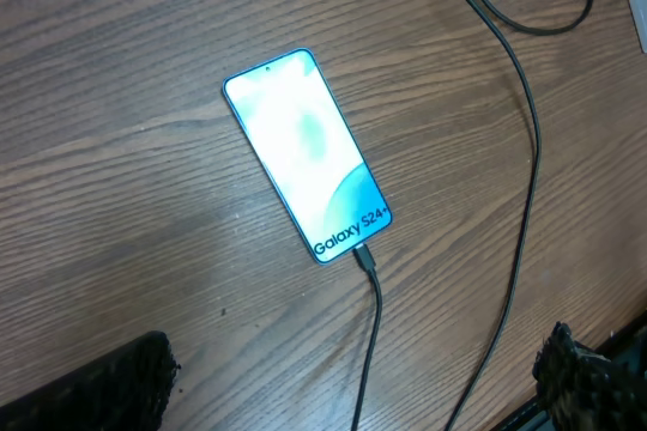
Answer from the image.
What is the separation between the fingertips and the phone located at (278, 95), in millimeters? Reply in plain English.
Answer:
I'd put it at 243mm.
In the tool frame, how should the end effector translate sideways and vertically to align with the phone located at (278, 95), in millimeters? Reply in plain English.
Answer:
Shift 64mm to the left and 25mm up.
